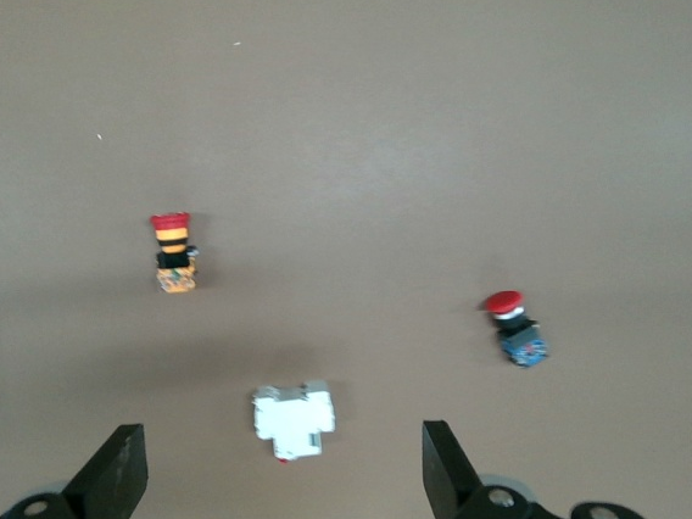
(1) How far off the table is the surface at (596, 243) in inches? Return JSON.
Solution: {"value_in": 0.0}
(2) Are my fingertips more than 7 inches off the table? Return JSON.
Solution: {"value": true}
